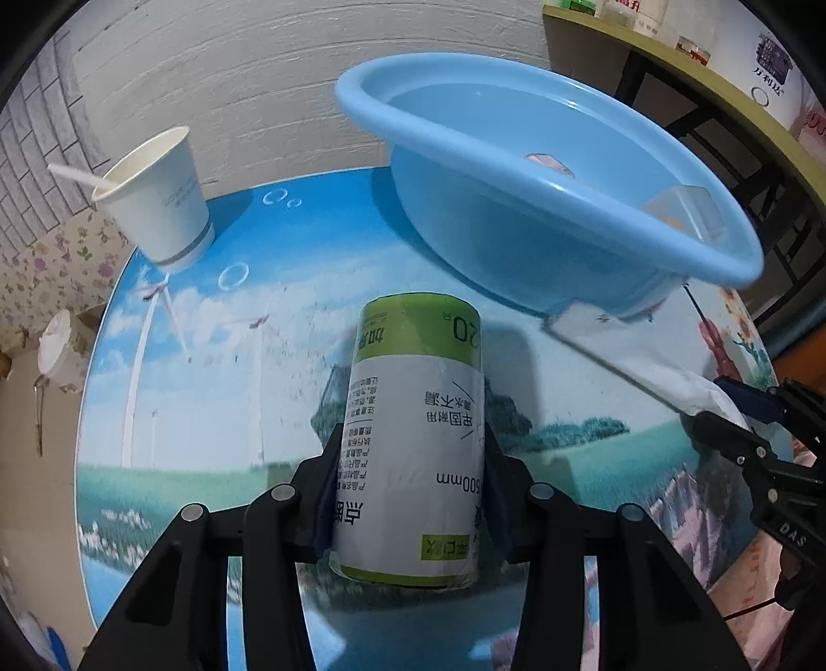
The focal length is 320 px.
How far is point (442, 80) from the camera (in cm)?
17.3
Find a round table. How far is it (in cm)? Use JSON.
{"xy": [217, 361], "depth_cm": 14.1}
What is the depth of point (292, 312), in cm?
15.6
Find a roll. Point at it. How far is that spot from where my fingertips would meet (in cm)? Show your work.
Where the fingertips would meet: at (411, 433), depth ≈ 13.1 cm
Roll: at (413, 438), depth ≈ 8.1 cm
Ahead = object depth - fingertip depth = 8.1 - 13.1 = -5.0 cm
Right of the fingertips ≈ 0.0 cm
Down from the fingertips ≈ -1.1 cm
Total distance = √(ahead² + right² + down²) = √((-5.0)² + 0.0² + (-1.1)²) = 5.1 cm
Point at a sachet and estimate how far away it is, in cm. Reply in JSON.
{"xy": [646, 371], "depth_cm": 13.7}
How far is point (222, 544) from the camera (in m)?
0.062
